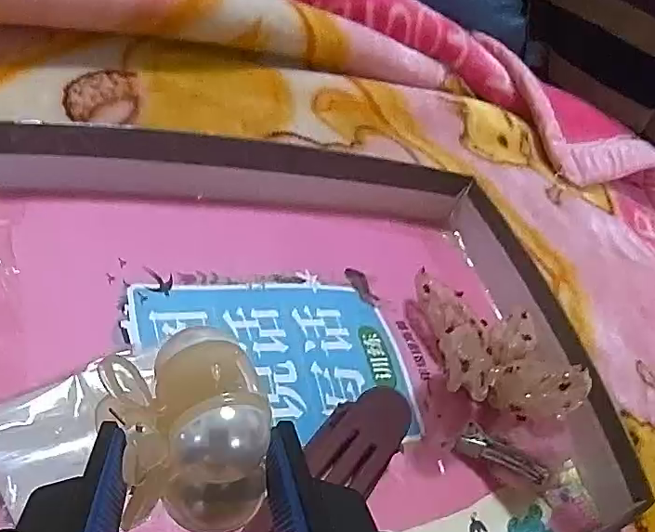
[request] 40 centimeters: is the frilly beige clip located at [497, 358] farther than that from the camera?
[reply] No.
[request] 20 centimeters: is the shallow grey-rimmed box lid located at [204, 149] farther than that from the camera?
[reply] Yes.
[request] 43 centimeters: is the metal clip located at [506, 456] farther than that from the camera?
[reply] No.
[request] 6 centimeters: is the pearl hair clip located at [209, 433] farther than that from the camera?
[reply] Yes.
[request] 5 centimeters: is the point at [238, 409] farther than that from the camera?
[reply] Yes.
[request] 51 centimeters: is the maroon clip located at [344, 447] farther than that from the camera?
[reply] No.
